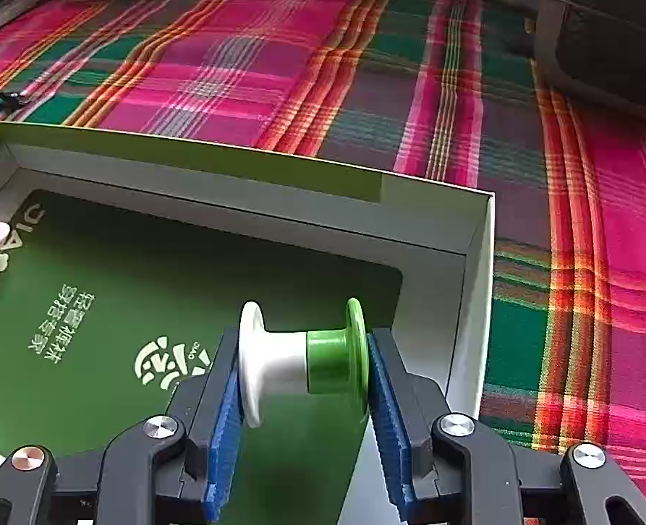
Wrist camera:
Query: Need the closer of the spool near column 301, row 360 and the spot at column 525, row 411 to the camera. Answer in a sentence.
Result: Between the spot at column 525, row 411 and the spool near column 301, row 360, the nearer to the camera turns out to be the spool near column 301, row 360.
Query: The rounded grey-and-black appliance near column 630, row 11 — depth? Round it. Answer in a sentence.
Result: From where the picture was taken, the rounded grey-and-black appliance near column 630, row 11 is about 17 cm away.
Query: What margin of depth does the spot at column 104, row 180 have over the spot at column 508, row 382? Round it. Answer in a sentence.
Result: The camera's distance to the spot at column 104, row 180 is greater than its distance to the spot at column 508, row 382 by 4 cm.
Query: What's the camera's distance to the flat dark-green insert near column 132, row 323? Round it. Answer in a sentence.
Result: From the lens, the flat dark-green insert near column 132, row 323 is about 15 cm away.
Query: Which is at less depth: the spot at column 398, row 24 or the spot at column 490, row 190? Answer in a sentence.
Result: Comparing the spot at column 398, row 24 and the spot at column 490, row 190, the smaller distance from the camera belongs to the spot at column 490, row 190.
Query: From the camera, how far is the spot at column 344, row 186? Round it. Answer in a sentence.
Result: Looking through the camera, the spot at column 344, row 186 is about 15 cm away.
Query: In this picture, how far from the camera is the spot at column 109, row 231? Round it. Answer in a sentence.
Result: The spot at column 109, row 231 sits 18 cm from the camera.
